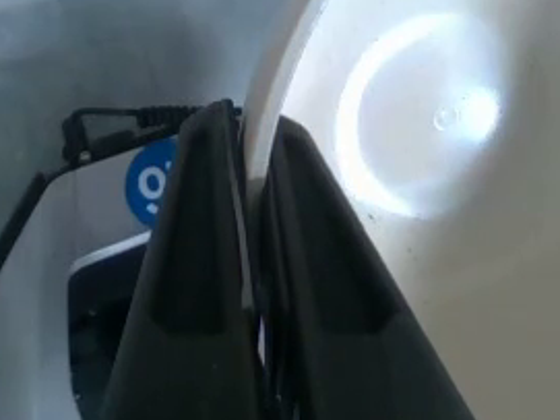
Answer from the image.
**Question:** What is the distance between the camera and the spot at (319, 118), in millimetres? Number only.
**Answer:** 164

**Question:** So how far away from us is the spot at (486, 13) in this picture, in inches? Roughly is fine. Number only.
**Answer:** 7

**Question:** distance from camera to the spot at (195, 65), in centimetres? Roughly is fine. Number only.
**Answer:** 89

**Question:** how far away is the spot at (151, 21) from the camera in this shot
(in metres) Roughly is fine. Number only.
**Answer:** 0.84

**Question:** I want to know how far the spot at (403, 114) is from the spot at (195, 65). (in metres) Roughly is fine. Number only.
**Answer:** 0.74

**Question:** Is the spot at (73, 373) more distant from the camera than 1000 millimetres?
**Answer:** No

